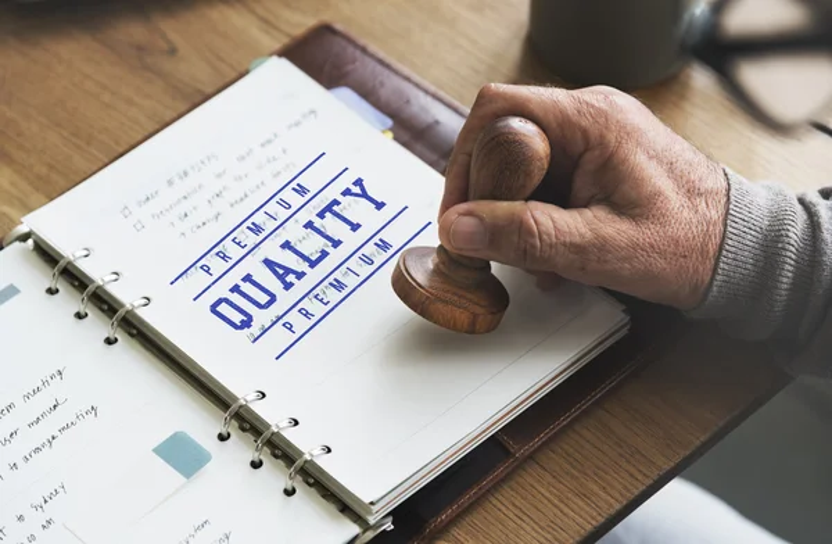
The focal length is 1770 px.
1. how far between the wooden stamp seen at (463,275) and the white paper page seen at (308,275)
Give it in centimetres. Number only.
6.6
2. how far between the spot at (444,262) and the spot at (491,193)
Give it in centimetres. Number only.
3.6
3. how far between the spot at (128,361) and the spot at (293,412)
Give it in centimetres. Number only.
7.2
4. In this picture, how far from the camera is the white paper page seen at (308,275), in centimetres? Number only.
71.2
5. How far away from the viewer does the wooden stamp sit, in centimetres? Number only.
69.1
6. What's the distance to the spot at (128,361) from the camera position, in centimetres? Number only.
69.3
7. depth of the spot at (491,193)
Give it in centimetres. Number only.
67.5
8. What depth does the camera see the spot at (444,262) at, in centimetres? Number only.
69.3
